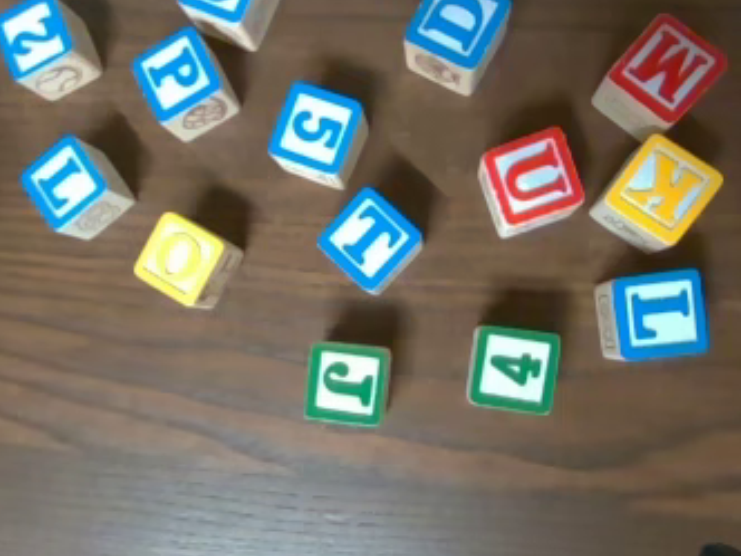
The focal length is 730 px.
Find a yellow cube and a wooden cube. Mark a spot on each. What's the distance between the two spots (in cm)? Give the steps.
Yellow cube: at (657, 197), depth ≈ 26.0 cm
Wooden cube: at (186, 264), depth ≈ 29.4 cm
Difference in the image plane ≈ 17.6 cm
Depth difference = 29.4 − 26.0 = 3.4 cm
Total distance = √(difference in the image plane² + depth difference²) = √(17.6² + 3.4²) = 17.9 cm
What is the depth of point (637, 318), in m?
0.263
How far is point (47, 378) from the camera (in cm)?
34.0
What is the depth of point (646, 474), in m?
0.292
